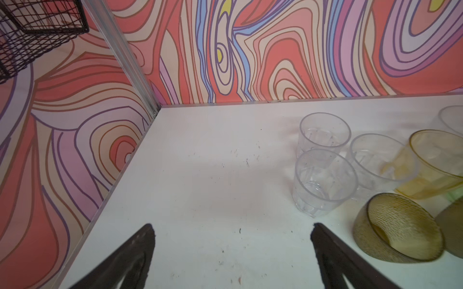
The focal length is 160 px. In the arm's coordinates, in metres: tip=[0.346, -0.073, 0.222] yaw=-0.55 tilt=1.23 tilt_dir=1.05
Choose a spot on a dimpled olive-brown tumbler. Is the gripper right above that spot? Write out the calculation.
Dimpled olive-brown tumbler: pixel (398, 234)
Going straight down, the gripper lands at: (243, 278)
Offset right in the image ≈ 0.227 m
Offset up in the image ≈ 0.042 m
Image right, in the arm's axes = (cos(yaw), sin(yaw)) = (cos(-0.55), sin(-0.55)) = (0.853, -0.523)
Image up, in the arm's axes = (-sin(yaw), cos(yaw)) = (0.523, 0.853)
Move = offset right × image right + offset up × image up = 0.227 × (0.853, -0.523) + 0.042 × (0.523, 0.853) = (0.216, -0.083) m
Target = tip + move = (0.346, -0.073) + (0.216, -0.083) = (0.562, -0.156) m
Distance to move = √(0.216² + (-0.083)²) = 0.231 m
Lined up (within 0.02 m)? 0.231 ≥ 0.02, so no
